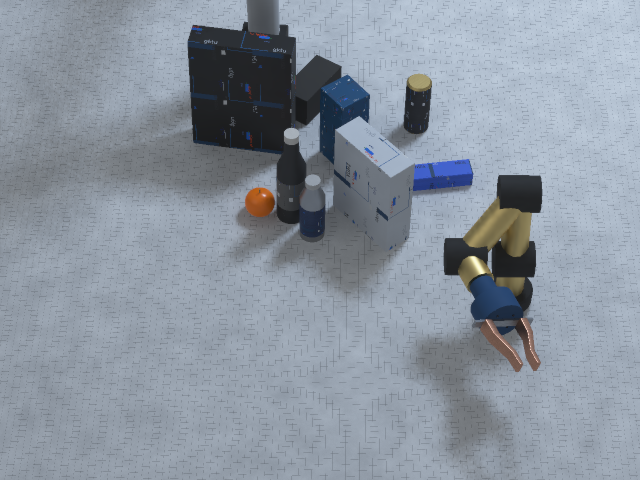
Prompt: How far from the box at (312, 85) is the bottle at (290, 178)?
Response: roughly 0.34m

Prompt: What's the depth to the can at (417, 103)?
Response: roughly 3.57m

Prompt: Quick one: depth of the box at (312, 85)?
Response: roughly 3.63m

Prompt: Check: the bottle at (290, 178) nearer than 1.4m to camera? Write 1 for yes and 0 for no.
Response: 0

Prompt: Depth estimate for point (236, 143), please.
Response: roughly 3.59m

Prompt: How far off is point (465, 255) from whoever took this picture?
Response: roughly 3.17m

